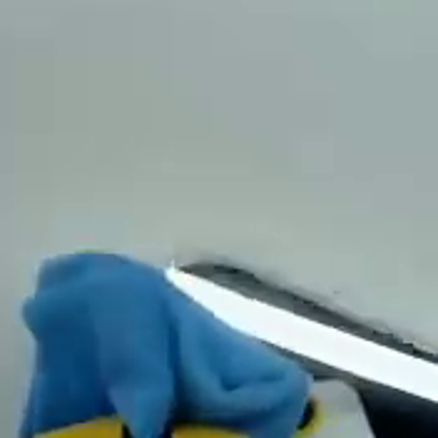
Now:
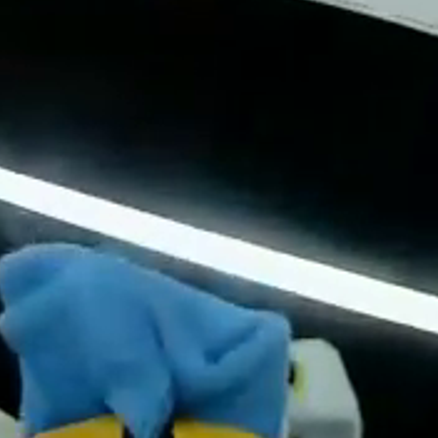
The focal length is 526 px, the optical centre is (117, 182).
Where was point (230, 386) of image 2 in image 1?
moved
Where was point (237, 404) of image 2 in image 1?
moved
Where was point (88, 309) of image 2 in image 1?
moved
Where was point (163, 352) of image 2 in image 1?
moved
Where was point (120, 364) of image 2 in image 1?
moved
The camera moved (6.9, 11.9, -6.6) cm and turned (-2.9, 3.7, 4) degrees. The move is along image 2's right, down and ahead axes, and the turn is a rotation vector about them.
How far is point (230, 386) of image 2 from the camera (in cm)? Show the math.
In image 1: it moved, so can't triangulate
Estimated depth ≈ 10.3 cm
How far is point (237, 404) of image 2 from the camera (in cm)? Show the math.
In image 1: it moved, so can't triangulate
Estimated depth ≈ 10.3 cm
